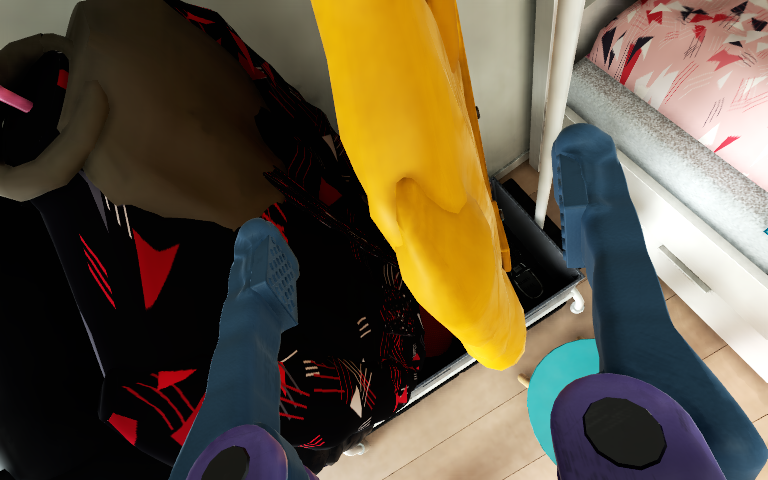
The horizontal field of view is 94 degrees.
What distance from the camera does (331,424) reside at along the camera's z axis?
0.37 metres

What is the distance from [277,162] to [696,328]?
139.9 centimetres

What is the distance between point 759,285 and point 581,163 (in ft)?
3.29

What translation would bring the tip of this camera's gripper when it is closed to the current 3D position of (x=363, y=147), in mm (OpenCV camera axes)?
(-20, -35, 50)

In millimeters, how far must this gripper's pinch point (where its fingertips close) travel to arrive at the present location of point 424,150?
55

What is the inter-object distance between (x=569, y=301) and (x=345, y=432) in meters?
1.14

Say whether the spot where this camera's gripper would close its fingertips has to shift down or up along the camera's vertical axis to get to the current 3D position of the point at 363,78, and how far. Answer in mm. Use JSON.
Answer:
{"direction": "up", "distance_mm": 69}

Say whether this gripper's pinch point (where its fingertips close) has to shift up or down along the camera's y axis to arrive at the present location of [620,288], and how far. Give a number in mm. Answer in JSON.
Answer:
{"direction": "down", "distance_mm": 22}

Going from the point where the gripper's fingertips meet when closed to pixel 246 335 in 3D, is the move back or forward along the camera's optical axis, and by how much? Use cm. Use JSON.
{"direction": "back", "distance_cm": 3.9}

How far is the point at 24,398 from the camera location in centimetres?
22.7

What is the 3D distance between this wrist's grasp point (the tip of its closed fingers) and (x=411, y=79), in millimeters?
80

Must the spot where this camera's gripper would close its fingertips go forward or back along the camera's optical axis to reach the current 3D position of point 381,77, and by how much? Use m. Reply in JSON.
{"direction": "forward", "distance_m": 0.045}

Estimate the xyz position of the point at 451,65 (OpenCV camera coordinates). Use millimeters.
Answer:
(51, -133, 273)

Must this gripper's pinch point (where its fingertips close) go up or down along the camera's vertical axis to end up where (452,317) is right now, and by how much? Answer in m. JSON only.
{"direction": "down", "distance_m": 0.053}

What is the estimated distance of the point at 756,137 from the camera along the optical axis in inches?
27.05

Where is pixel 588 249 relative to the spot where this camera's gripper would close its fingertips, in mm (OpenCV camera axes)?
(39, 15, -51)

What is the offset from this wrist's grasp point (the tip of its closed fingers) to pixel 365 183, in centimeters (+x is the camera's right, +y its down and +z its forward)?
(-1.9, -1.8, 6.1)

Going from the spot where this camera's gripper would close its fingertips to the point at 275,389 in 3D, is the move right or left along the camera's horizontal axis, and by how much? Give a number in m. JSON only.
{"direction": "left", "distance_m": 0.038}

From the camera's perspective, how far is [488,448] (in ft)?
4.10

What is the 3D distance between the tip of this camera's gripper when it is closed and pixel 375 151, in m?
0.06
